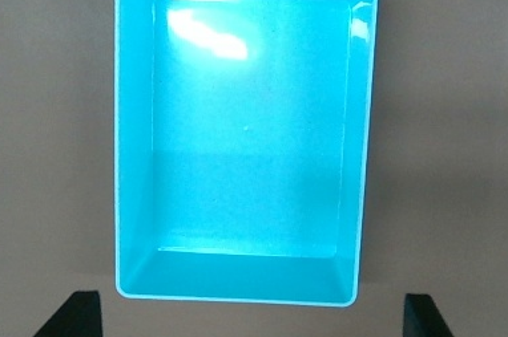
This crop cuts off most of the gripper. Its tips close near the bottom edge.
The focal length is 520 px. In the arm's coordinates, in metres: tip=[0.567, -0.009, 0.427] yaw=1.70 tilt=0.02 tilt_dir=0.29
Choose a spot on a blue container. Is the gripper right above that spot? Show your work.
Blue container: pixel (133, 135)
Going straight down, the gripper lands at: (275, 144)
Gap right in the picture ~ -0.145 m
Gap up in the picture ~ 0.020 m
Picture right, in the arm's axes = (cos(yaw), sin(yaw)) = (cos(1.70), sin(1.70)) = (-0.129, 0.992)
Picture up, in the arm's axes = (-sin(yaw), cos(yaw)) = (-0.992, -0.129)
Move = gap right * picture right + gap up * picture up = -0.145 * (-0.129, 0.992) + 0.020 * (-0.992, -0.129) = (-0.001, -0.146) m
New position = tip + move = (0.567, -0.009) + (-0.001, -0.146) = (0.566, -0.155) m
Length of the move = sqrt((-0.001)**2 + (-0.146)**2) = 0.146 m
Lined up (within 0.02 m)? 0.146 >= 0.02, so no
